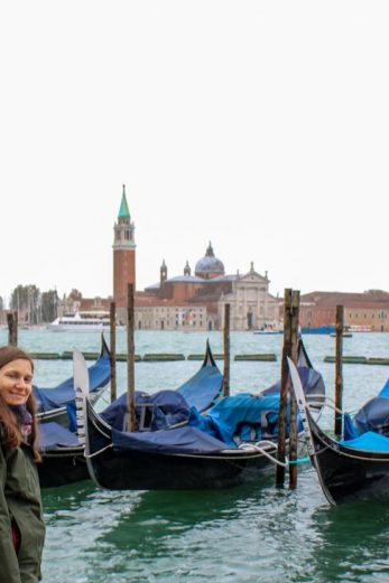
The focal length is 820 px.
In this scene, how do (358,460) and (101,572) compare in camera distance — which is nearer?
(101,572)

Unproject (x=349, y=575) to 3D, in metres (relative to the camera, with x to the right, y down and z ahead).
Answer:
(0.90, 1.65, 4.70)

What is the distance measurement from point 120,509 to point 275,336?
65946 mm

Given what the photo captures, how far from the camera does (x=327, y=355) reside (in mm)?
42740

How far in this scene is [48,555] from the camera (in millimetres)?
5114

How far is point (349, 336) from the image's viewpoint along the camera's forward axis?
237 feet

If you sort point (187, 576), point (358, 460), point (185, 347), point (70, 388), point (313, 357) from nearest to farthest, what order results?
point (187, 576), point (358, 460), point (70, 388), point (313, 357), point (185, 347)

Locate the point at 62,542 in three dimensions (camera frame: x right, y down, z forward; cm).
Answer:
(-90, 172, 547)

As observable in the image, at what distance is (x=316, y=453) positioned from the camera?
6149 millimetres

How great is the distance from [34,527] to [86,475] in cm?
584

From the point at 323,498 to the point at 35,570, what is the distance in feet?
18.0

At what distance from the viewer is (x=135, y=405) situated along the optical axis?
8385mm

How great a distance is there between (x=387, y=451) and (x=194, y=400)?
3.57m

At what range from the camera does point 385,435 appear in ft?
25.8

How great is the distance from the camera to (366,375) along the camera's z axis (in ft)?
90.4

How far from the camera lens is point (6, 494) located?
1.80 m

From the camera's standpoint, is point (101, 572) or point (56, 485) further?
point (56, 485)

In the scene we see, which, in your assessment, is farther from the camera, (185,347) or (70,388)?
(185,347)

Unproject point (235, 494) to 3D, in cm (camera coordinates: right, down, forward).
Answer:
(36, 174, 697)

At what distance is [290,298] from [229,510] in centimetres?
193

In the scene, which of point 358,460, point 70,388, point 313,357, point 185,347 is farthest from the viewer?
point 185,347

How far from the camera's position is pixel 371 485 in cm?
658

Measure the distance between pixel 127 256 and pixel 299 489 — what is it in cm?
7043
